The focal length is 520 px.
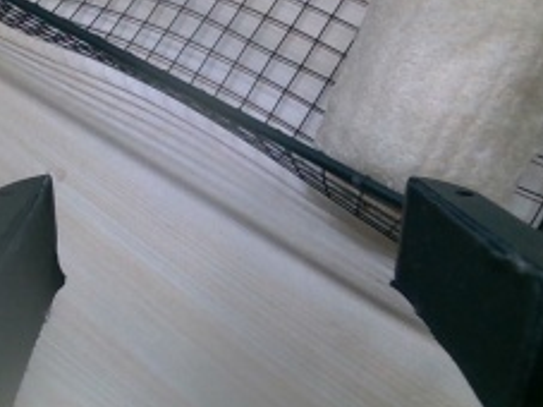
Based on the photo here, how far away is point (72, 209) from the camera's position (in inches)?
8.95

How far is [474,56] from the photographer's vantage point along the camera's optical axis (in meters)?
0.154

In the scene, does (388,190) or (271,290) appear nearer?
(388,190)

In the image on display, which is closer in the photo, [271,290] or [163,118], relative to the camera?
[271,290]

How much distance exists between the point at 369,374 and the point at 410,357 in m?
0.015

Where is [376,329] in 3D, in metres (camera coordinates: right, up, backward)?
(0.037, -0.046, -0.202)

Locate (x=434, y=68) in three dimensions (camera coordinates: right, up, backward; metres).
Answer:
(0.045, 0.039, -0.155)

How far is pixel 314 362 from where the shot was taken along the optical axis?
0.202m

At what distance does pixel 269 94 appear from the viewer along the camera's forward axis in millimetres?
226

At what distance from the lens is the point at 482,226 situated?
3.30 inches

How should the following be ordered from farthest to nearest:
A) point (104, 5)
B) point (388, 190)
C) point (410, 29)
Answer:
point (104, 5) → point (410, 29) → point (388, 190)

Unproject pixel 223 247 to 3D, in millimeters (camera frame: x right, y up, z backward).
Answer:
(-20, -18, -215)

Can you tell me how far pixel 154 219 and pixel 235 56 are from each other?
8.1 centimetres

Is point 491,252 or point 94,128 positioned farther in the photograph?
point 94,128

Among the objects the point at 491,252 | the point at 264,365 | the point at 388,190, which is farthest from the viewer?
the point at 264,365

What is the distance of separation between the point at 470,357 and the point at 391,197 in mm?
40

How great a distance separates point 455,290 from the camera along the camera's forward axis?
0.291 ft

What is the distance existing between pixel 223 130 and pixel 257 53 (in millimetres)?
38

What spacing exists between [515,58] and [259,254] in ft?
0.363

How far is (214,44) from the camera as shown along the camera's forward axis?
0.770ft

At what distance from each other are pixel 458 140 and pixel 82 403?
17.2 cm

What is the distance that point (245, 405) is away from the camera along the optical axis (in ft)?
0.661

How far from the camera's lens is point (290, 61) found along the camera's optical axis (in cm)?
22.8
